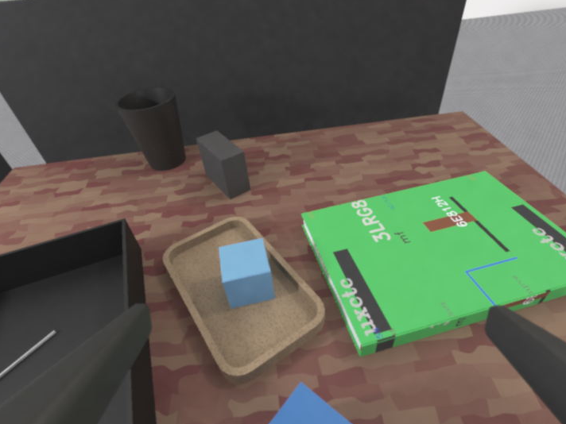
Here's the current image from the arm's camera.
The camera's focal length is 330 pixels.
Farther one, the box near (224, 163) or the tray near (247, 326)?
the box
Depth of the book near (435, 259) from the viewer (cm)?
approx. 28.8 centimeters
i need the depth for the cube near (246, 273)
Give it in cm.
approx. 26.1 centimeters
Between the spot at (223, 190) and the spot at (102, 118), what's closest to the camera?
the spot at (223, 190)
Let me know the depth of the spot at (180, 186). Give it in cm.
approx. 42.8 centimeters
What's the distance to the spot at (208, 263) from the camera position (cm)?
approx. 32.3 centimeters
